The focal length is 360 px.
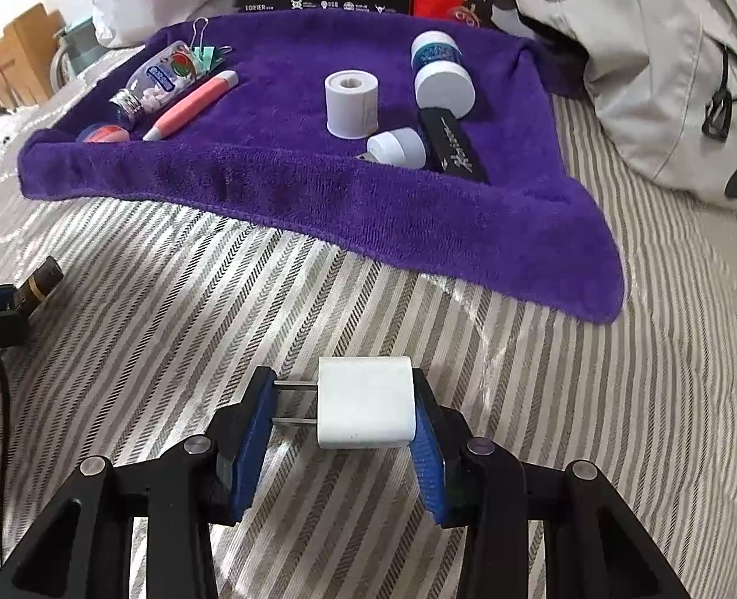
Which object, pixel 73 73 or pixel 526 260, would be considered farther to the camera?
pixel 73 73

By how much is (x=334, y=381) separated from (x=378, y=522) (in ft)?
0.173

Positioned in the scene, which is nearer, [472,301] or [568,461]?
[568,461]

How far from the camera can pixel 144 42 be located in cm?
31.7

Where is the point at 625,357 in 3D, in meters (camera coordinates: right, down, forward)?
(0.119, 0.028, 0.133)

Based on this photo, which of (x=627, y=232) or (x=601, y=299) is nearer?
(x=601, y=299)

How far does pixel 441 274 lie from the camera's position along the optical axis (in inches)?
5.79

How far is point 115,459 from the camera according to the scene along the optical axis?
0.348 ft

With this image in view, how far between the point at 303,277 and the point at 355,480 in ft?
0.276

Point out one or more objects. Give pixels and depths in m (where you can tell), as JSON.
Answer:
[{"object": "grey backpack", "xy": [669, 52]}, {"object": "black case", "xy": [451, 151], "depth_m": 0.167}, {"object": "white plug charger", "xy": [366, 402], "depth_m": 0.100}]

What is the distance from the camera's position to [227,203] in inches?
6.20

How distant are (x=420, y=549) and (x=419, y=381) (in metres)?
0.060

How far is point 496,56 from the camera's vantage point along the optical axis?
219mm

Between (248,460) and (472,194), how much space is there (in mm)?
112

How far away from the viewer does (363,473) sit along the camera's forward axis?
11.3cm

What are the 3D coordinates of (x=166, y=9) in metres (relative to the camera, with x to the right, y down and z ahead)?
(-0.231, -0.345, 0.267)

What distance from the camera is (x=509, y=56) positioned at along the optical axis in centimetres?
20.9

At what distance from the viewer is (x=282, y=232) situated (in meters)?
0.160
